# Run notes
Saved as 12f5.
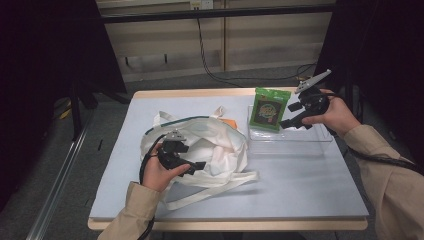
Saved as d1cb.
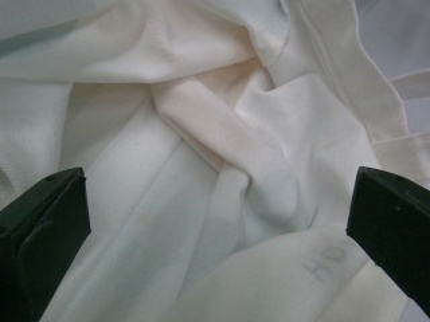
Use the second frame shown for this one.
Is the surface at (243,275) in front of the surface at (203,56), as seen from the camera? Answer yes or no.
yes
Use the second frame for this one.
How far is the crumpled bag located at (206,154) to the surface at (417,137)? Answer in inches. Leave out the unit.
4.2
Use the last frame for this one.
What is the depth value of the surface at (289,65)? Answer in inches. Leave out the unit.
7.7
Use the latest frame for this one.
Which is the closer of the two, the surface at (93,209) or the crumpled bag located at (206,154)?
surface at (93,209)
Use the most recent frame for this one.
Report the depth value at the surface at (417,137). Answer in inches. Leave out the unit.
5.9
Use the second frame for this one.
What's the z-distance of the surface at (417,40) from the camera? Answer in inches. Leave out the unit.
13.4
